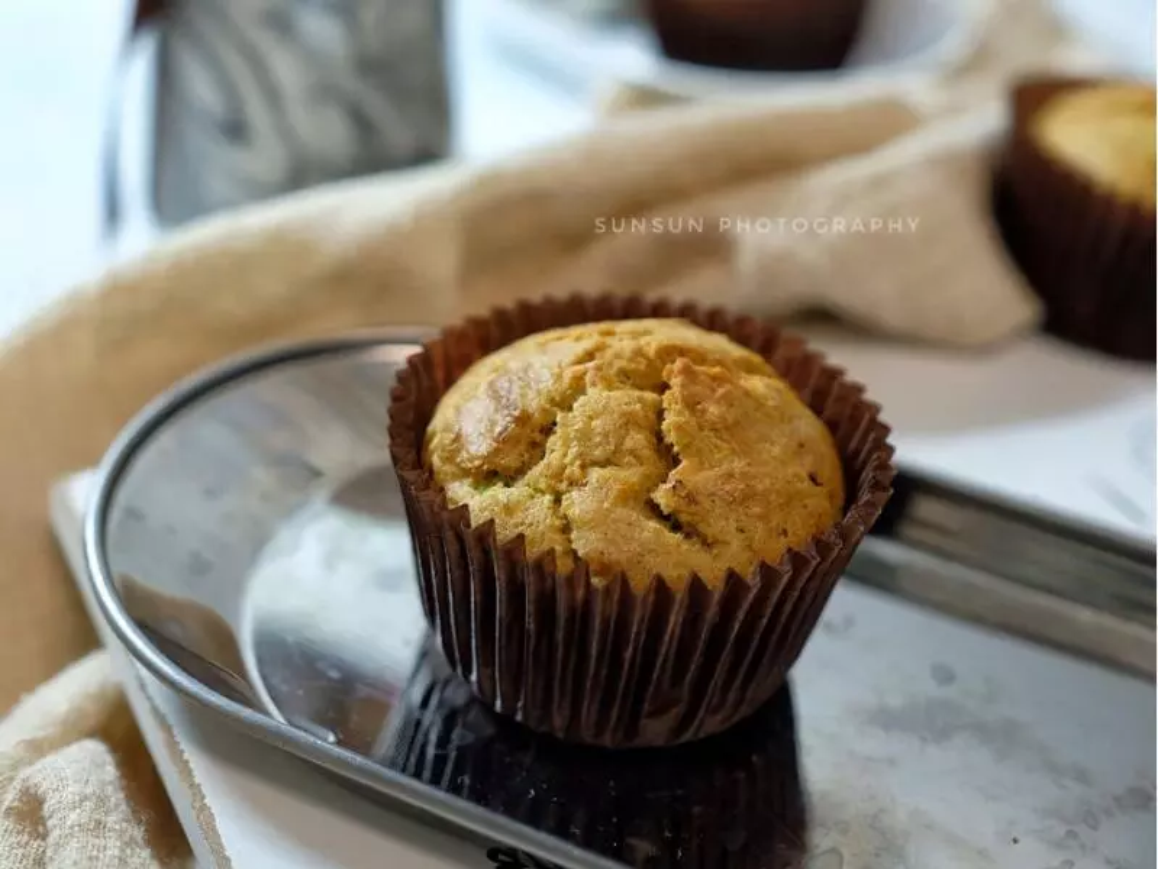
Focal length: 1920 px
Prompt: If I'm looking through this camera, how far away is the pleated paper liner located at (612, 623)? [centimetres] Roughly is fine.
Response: About 26 centimetres from the camera.

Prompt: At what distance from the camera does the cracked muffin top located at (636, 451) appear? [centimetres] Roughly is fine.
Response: It's 26 centimetres away.

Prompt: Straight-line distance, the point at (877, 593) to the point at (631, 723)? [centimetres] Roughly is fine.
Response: The distance is about 6 centimetres.

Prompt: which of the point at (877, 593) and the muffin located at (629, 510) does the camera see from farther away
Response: The point at (877, 593) is the more distant one.

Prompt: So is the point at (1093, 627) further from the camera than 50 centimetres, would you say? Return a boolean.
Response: false

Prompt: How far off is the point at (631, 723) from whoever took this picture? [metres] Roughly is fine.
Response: About 0.27 metres from the camera.

